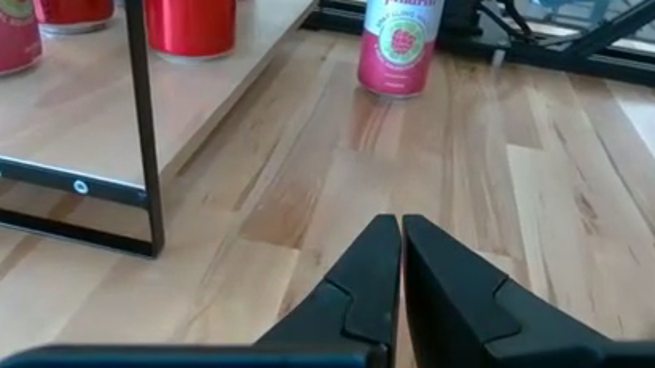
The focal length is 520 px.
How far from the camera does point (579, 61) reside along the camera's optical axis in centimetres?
57.3

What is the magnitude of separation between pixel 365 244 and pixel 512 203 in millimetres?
292

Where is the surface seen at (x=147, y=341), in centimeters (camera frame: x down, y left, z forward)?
(7.0, 7.9, 23.8)

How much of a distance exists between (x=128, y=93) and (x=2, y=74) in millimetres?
77

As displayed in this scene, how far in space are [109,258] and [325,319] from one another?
0.241m

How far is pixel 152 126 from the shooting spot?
240mm

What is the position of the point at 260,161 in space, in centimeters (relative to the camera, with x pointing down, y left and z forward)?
(-1.6, 4.6, 36.5)

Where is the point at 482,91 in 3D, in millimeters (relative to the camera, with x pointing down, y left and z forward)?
(-94, -156, 510)

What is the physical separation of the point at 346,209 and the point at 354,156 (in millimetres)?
63

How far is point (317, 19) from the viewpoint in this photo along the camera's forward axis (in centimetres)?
60.3

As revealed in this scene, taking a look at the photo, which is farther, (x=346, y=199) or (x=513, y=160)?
(x=513, y=160)

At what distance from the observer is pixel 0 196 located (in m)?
0.307

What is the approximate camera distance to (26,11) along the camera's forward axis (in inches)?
12.88

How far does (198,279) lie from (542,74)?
46.2cm

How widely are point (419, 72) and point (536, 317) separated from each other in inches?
16.32

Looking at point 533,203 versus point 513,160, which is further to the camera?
point 513,160

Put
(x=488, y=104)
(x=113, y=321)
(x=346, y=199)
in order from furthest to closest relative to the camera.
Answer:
1. (x=488, y=104)
2. (x=346, y=199)
3. (x=113, y=321)

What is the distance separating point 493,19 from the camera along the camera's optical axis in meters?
0.592

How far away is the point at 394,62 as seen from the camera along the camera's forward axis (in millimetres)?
444

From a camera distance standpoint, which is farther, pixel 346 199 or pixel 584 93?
pixel 584 93

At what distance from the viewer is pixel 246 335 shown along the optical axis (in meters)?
0.246

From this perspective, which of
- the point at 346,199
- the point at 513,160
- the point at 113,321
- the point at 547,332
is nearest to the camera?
the point at 547,332

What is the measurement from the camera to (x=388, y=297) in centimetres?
7.0
